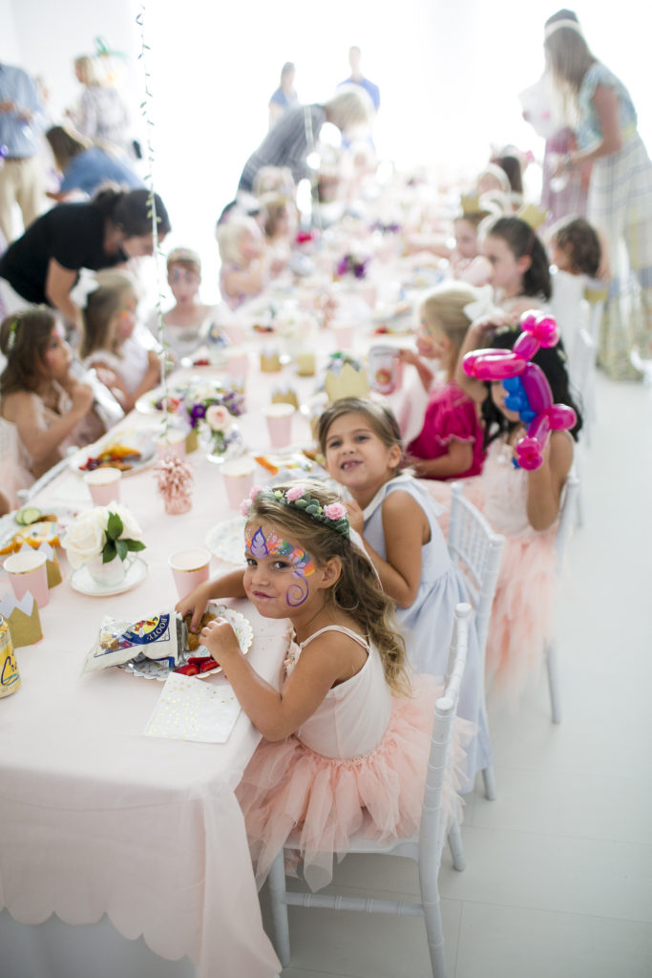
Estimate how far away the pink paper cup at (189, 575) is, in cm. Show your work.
Endpoints: (180, 551), (180, 600)
Physical size ≈ 9.9 cm
Size in pixels = 600 − 551 = 49 px
Focal length ≈ 750 px
Distance from the camera = focal length × physical size / size in pixels = 750 × 9.9 / 49 = 151.5 cm
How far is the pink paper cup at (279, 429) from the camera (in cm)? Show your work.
Endpoints: (281, 403), (276, 449)
Physical size ≈ 13.8 cm
Size in pixels = √((281 − 276)² + (449 − 403)²) = 46 px
Distance from the camera = focal length × physical size / size in pixels = 750 × 13.8 / 46 = 225.0 cm
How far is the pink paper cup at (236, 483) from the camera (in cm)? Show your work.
Endpoints: (238, 457), (238, 511)
Physical size ≈ 13.6 cm
Size in pixels = 511 − 457 = 54 px
Distance from the camera = focal length × physical size / size in pixels = 750 × 13.6 / 54 = 188.9 cm
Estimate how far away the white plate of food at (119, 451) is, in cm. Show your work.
Endpoints: (72, 459), (152, 460)
Physical size ≈ 23.5 cm
Size in pixels = √((152 − 72)² + (460 − 459)²) = 80 px
Distance from the camera = focal length × physical size / size in pixels = 750 × 23.5 / 80 = 220.3 cm
